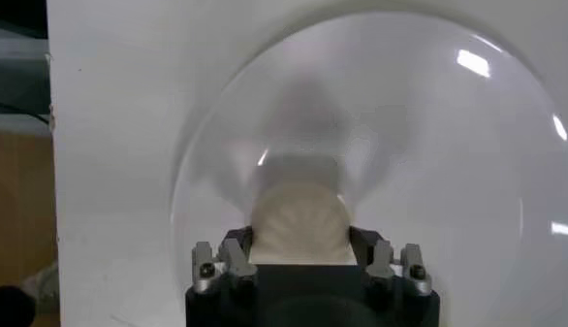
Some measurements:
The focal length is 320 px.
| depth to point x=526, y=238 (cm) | 26.5 |
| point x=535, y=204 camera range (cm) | 26.1 |
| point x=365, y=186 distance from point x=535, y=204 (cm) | 14.4 |
